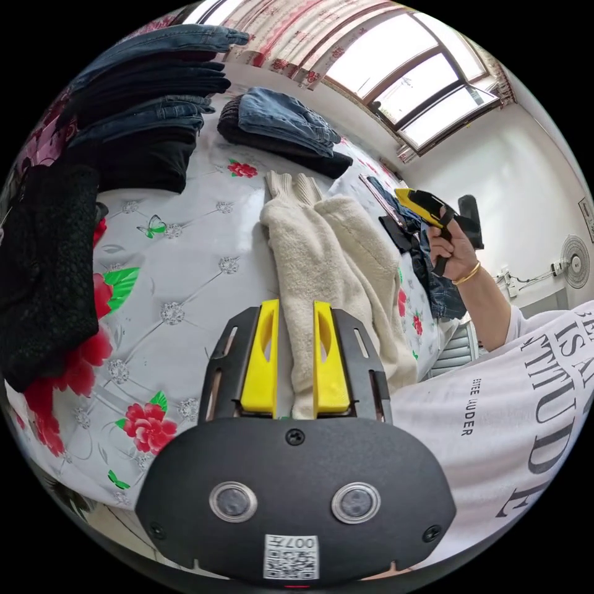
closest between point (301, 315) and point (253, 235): point (301, 315)
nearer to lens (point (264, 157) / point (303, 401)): point (303, 401)
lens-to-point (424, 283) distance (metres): 0.68
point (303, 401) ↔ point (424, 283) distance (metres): 0.77
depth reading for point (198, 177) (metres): 0.27
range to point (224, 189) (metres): 0.30
